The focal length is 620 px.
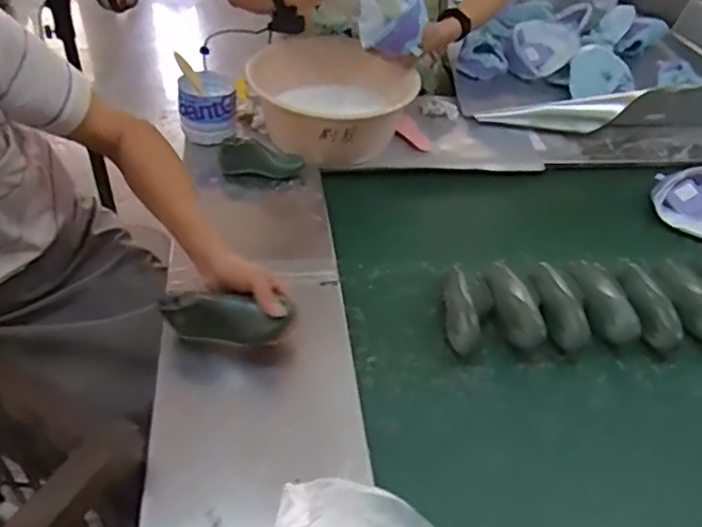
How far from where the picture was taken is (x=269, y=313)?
0.751m

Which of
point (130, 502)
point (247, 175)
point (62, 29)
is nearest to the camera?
point (130, 502)

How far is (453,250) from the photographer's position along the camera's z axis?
3.923 ft

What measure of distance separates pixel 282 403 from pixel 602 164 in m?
0.811

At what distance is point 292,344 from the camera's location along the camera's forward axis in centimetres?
82.7

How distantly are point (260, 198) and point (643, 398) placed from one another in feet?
2.204

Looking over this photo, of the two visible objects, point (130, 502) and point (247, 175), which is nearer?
point (130, 502)

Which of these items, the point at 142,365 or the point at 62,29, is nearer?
the point at 142,365

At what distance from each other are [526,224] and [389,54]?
1.327ft

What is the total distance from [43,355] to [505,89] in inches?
42.44

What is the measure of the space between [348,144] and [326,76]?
0.161 metres

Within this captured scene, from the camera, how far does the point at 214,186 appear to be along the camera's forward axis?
1.091m

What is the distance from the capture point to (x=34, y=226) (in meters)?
0.874

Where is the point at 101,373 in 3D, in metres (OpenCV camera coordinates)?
(-0.363, 0.161, 0.907)

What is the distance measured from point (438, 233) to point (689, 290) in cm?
44.3

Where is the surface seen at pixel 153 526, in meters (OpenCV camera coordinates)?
(-0.202, 0.269, 0.636)

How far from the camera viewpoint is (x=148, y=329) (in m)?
0.937

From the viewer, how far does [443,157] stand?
1.202 meters

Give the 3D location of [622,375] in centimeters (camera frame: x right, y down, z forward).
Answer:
(37.3, 15.4, 85.6)

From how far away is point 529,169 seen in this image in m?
1.197

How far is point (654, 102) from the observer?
4.221 feet

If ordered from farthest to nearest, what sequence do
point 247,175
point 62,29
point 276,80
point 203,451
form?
1. point 62,29
2. point 276,80
3. point 247,175
4. point 203,451

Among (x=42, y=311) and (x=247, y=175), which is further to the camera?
(x=247, y=175)
